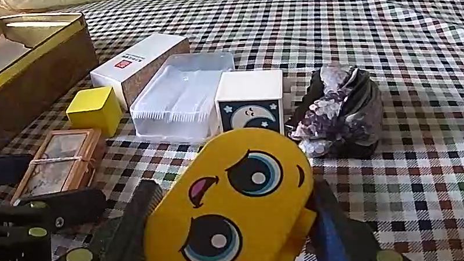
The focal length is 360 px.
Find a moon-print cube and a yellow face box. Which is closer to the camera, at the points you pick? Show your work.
Moon-print cube: at (248, 98), depth ≈ 19.8 cm
Yellow face box: at (226, 235), depth ≈ 9.4 cm
Depths: 9.4 < 19.8
Answer: yellow face box
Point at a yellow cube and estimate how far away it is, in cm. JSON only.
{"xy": [94, 109], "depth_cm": 22.3}
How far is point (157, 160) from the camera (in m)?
0.21
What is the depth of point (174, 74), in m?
0.25
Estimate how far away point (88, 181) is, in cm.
19.0
